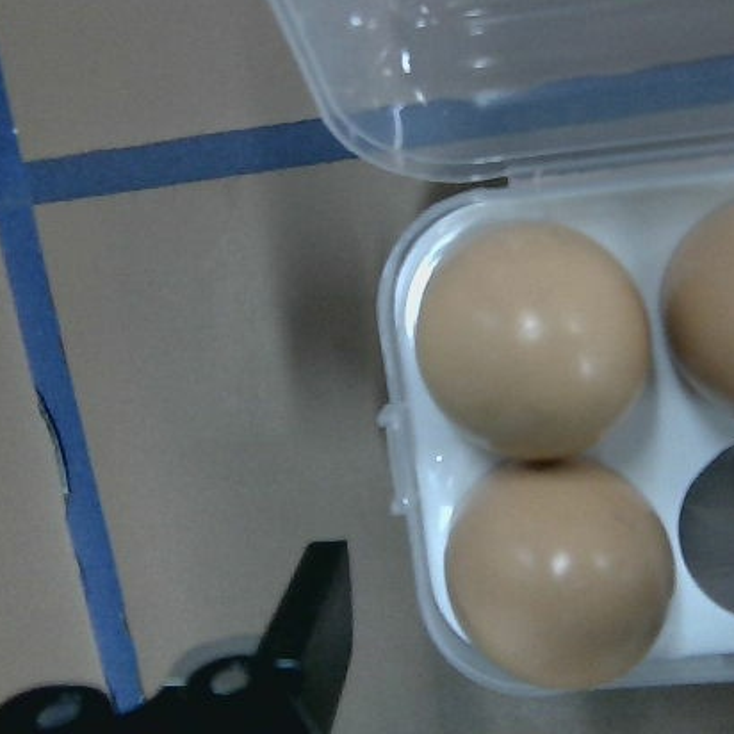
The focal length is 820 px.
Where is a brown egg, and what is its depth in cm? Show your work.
Position in the image: (556, 556)
Opposite edges: (446, 574), (672, 574)
Apparent size = 672 − 446 = 226 px
Physical size ≈ 4.1 cm
Distance = focal length × physical size / apparent size = 820 × 4.1 / 226 = 14.9 cm
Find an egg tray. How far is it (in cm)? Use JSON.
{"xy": [636, 212], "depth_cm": 15.4}
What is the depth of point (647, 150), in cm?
16.5
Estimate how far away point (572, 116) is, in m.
0.180
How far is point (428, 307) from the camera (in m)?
0.141
